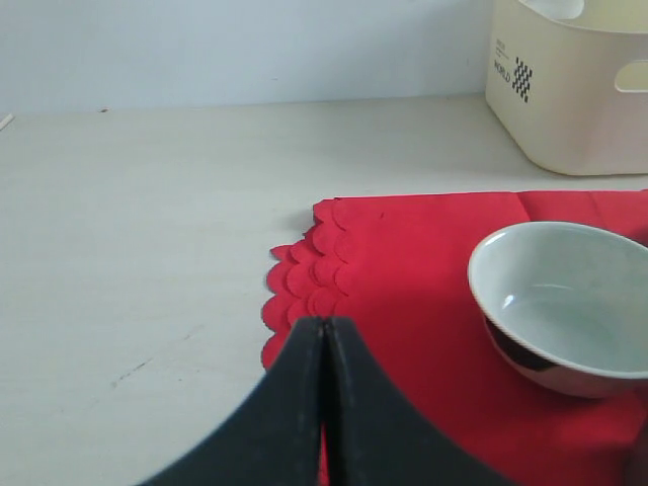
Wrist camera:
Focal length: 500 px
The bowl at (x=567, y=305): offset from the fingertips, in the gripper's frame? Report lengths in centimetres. Move 15.7cm right, 9.4cm down and 18.5cm forward.
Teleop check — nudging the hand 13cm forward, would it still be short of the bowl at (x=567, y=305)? Yes.
